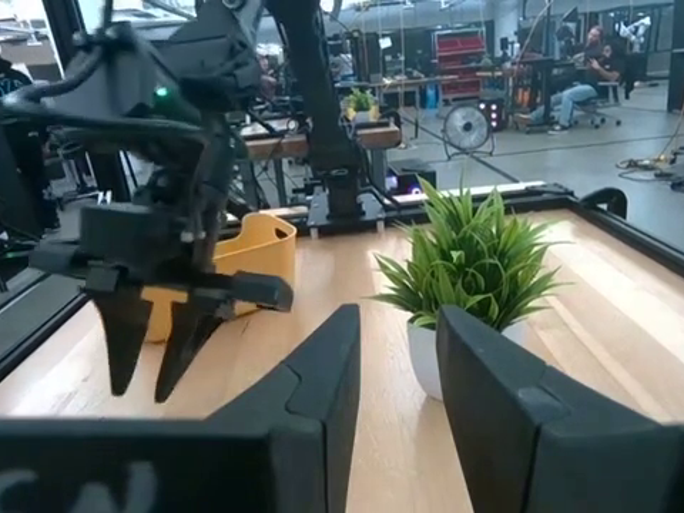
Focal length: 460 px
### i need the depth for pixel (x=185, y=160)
about 30.8 centimeters

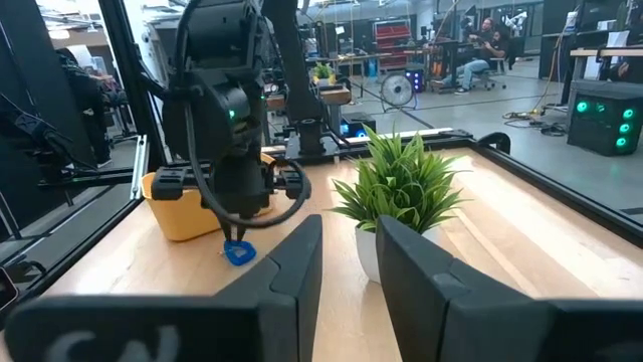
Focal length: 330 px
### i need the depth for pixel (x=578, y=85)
about 229.4 centimeters

